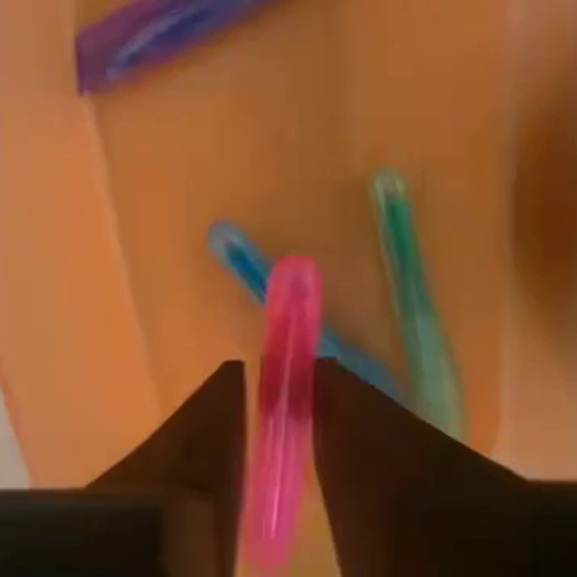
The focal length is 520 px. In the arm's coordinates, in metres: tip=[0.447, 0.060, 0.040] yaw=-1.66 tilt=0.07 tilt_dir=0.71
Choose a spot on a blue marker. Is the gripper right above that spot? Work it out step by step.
Blue marker: at (238, 263)
Going straight down, the gripper lands at: (275, 310)
Gap right in the picture: about -0.010 m
Gap up in the picture: about 0.013 m
Picture right, in the arm's axes = (cos(yaw), sin(yaw)) = (cos(-1.66), sin(-1.66)) = (-0.089, -0.996)
Picture up, in the arm's axes = (-sin(yaw), cos(yaw)) = (0.996, -0.089)
Move = gap right * picture right + gap up * picture up = -0.010 * (-0.089, -0.996) + 0.013 * (0.996, -0.089) = (0.014, 0.009) m
Goal = tip + move = (0.447, 0.060) + (0.014, 0.009) = (0.461, 0.069) m
Length of the move = sqrt(0.014^2 + 0.009^2) = 0.017 m
Lined up (within 0.02 m)? 0.017 < 0.02, so yes
